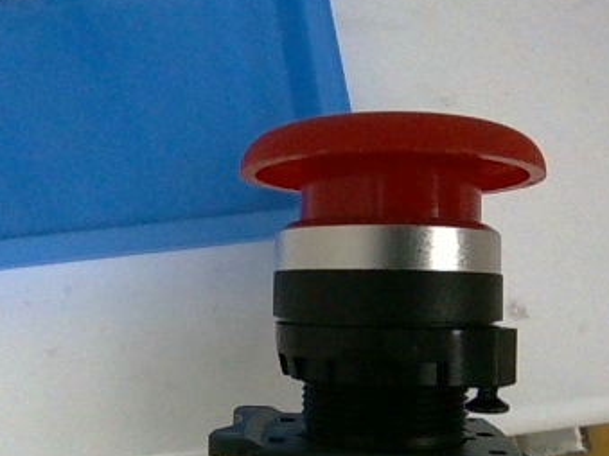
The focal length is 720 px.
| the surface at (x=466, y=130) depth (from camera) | 79 millimetres |
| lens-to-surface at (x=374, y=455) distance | 75 millimetres |
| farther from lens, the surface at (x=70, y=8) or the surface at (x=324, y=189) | the surface at (x=70, y=8) |
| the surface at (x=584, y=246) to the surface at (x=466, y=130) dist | 296 millimetres |
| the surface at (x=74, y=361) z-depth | 311 millimetres |
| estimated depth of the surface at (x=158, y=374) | 310 millimetres |
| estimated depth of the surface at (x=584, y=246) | 350 millimetres |
